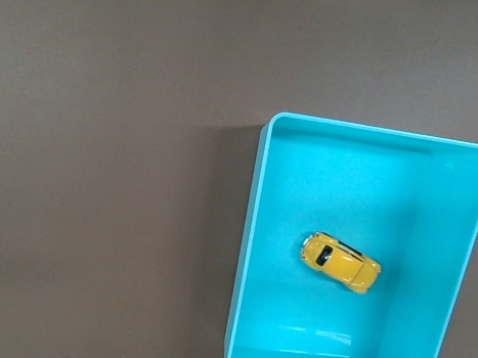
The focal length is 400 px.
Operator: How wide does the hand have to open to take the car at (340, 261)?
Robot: about 4.3 cm
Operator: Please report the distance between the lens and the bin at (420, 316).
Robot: about 46.9 cm
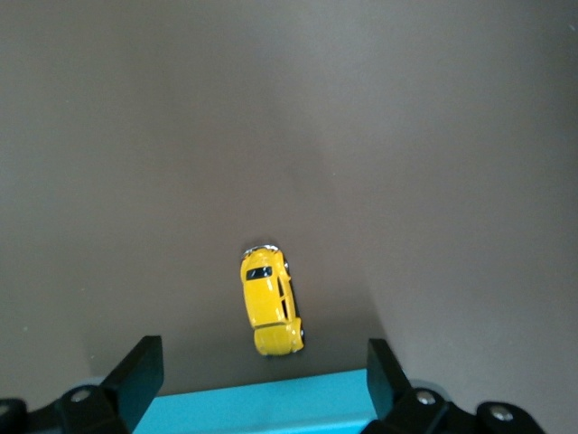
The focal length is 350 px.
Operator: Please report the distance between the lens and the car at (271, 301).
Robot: about 32.5 cm
